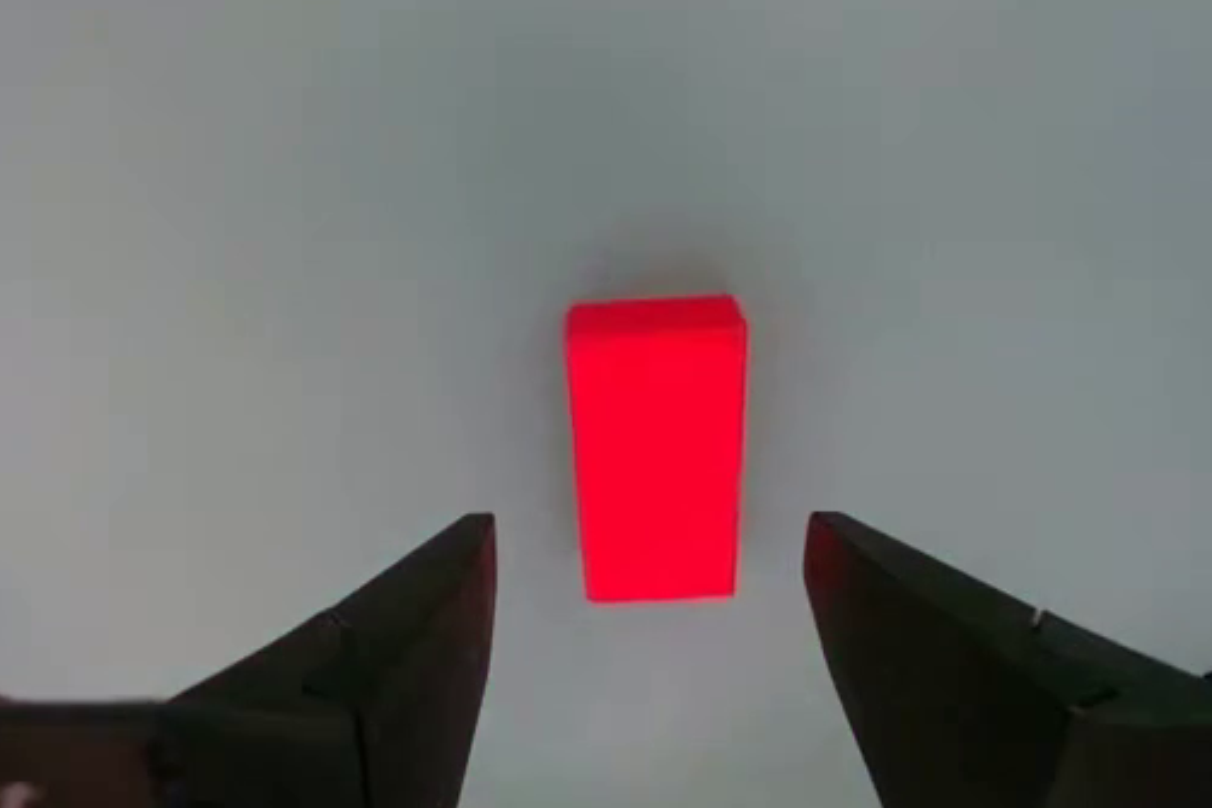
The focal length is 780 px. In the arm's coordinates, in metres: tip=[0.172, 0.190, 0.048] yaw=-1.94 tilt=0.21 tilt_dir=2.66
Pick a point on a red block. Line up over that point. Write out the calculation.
Red block: at (655, 348)
Where the gripper would land: (641, 417)
Gap right in the image ≈ 0.002 m
Gap up in the image ≈ 0.012 m
Image right, in the arm's axes = (cos(yaw), sin(yaw)) = (cos(-1.94), sin(-1.94)) = (-0.361, -0.933)
Image up, in the arm's axes = (-sin(yaw), cos(yaw)) = (0.933, -0.361)
Move = gap right × image right + gap up × image up = 0.002 × (-0.361, -0.933) + 0.012 × (0.933, -0.361) = (0.010, -0.006) m
New position = tip + move = (0.172, 0.190) + (0.010, -0.006) = (0.182, 0.184) m
Length of the move = √(0.010² + (-0.006)²) = 0.012 m
Lined up before the move (within 0.02 m)? 0.012 < 0.02, so yes
